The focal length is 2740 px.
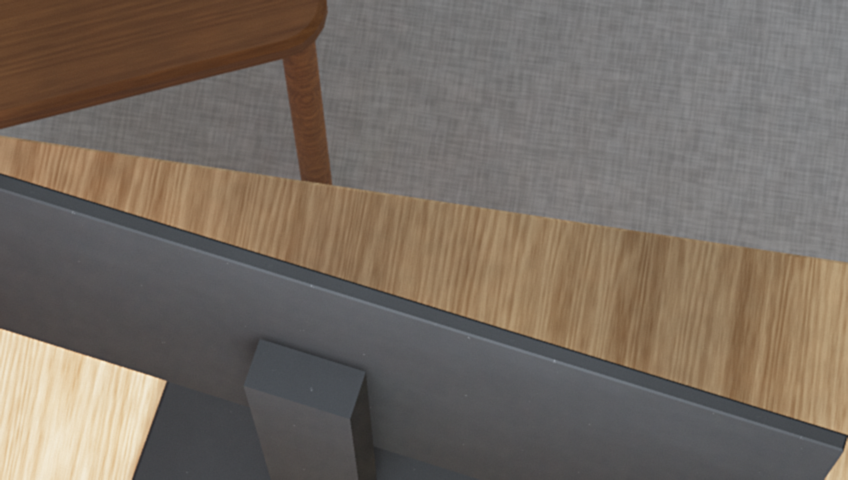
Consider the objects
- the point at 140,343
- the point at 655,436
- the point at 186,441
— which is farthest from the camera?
the point at 186,441

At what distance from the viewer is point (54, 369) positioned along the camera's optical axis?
163.5 centimetres

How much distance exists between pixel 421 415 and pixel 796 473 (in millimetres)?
223

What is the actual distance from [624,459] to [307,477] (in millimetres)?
238

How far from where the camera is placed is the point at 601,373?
3.985 feet

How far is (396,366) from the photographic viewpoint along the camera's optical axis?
1322 mm

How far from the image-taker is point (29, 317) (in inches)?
58.54

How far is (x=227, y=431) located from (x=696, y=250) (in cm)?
30.3

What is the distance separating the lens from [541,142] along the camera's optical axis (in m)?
2.574

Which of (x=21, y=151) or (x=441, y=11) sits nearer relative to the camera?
(x=21, y=151)

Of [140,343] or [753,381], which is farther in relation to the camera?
[753,381]

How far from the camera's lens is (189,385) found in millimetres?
1525

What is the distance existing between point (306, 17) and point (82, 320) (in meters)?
0.708

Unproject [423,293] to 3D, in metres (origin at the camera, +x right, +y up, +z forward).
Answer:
(0.000, -0.032, 1.648)

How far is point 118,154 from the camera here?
1674 millimetres

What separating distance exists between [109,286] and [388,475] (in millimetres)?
308

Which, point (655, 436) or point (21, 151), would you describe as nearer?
point (655, 436)

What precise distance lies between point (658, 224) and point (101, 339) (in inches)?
44.94

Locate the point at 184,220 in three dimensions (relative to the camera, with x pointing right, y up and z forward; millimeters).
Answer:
(-145, 12, 1661)

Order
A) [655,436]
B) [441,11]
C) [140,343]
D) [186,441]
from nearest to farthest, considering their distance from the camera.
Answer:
1. [655,436]
2. [140,343]
3. [186,441]
4. [441,11]

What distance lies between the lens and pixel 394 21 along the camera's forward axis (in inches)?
102.70

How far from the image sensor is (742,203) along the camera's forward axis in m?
2.557

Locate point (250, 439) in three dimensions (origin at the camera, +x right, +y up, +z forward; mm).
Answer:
(-102, -117, 1613)
